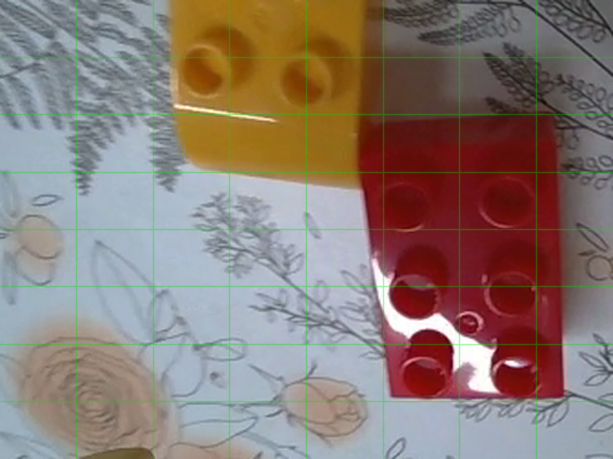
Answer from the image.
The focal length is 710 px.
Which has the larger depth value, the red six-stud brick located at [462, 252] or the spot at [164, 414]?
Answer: spot at [164, 414]
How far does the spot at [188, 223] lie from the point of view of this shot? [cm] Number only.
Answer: 15.1
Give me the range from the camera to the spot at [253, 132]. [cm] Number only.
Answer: 11.8
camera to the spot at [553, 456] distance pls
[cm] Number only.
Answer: 15.0
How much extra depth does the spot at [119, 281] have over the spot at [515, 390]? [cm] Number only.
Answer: 4.2
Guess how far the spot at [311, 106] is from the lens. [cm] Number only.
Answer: 10.9
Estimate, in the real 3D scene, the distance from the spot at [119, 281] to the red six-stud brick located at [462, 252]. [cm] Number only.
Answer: 8.2
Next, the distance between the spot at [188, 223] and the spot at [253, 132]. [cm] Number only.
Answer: 4.0
